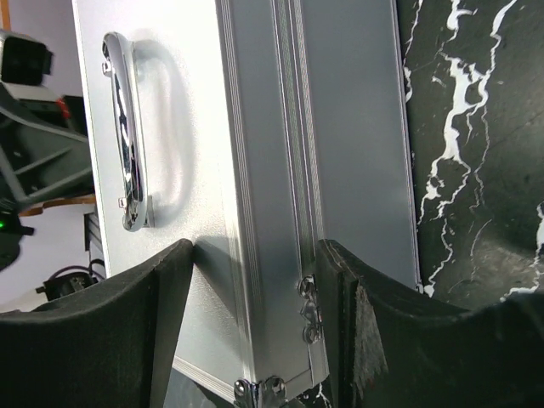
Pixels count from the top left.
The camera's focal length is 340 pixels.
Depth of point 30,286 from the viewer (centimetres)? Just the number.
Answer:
74.0
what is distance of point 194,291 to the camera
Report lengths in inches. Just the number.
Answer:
6.0
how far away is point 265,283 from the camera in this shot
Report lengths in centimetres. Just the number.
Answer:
13.2
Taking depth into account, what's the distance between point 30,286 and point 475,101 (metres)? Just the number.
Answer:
0.891
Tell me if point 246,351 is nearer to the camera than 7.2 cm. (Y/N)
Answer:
N
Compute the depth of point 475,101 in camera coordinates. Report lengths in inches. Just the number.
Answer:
8.0
